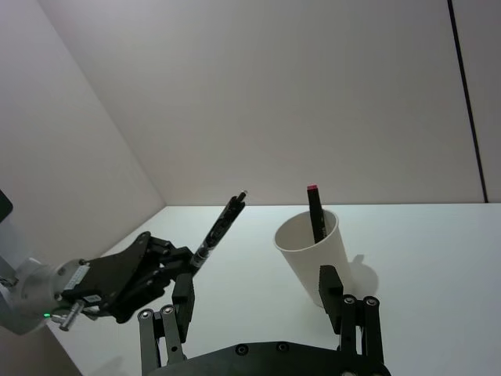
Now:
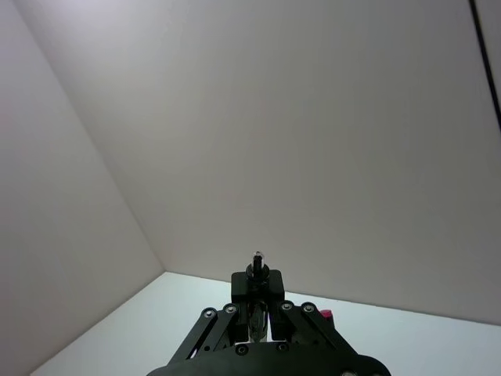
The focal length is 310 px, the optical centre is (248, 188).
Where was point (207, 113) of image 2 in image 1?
[203, 41]
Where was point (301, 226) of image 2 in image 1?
[290, 142]
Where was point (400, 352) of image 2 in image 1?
[371, 231]
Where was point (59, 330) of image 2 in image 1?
[76, 254]
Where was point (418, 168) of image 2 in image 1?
[387, 73]
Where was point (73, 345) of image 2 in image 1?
hidden
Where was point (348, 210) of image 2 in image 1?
[330, 120]
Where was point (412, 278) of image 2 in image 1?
[383, 175]
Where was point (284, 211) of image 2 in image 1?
[275, 129]
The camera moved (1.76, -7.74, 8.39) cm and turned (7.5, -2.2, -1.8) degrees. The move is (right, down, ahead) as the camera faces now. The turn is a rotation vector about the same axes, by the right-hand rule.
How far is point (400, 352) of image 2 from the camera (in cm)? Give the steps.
Match in image 1: (371, 231)
Lens distortion: small
Corrected for the turn = (371, 231) rotated by (-7.5, 2.2, 1.8) degrees = (387, 279)
Shift in y = 279 - 352 = -73 px
Pixels from centre = 279 - 188 = 91 px
Depth = (focal length * move down - pixels from centre * move ahead) / shift = (310 * (-7.74) - 91 * 8.39) / (-73) = (-2399.4 - 763.49) / (-73) = -3162.89 / (-73) = 43.3 cm
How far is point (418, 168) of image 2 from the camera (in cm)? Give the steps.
Match in image 1: (387, 73)
Lens distortion: small
Corrected for the turn = (387, 73) rotated by (-7.5, 2.2, 1.8) degrees = (399, 120)
Shift in y = 120 - 168 = -48 px
Pixels from centre = 120 - 188 = -68 px
Depth = (focal length * move down - pixels from centre * move ahead) / shift = (310 * (-7.74) - (-68) * 8.39) / (-48) = (-2399.4 - (-570.52)) / (-48) = -1828.88 / (-48) = 38.1 cm
